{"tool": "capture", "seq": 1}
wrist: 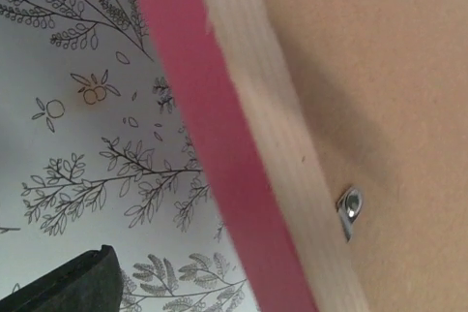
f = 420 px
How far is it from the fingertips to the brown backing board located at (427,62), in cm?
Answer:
About 9.3 centimeters from the brown backing board located at (427,62).
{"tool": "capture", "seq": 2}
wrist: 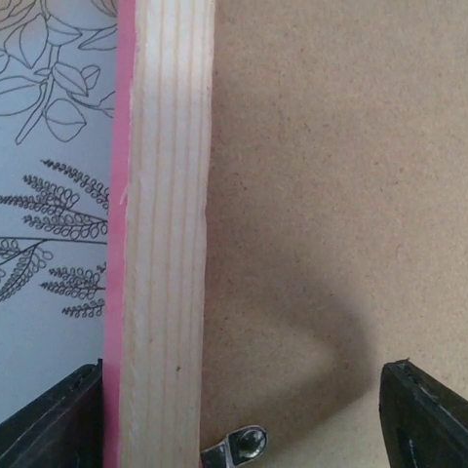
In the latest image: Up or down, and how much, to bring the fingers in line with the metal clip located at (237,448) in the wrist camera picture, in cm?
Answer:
2.3 centimeters down relative to the gripper axis.
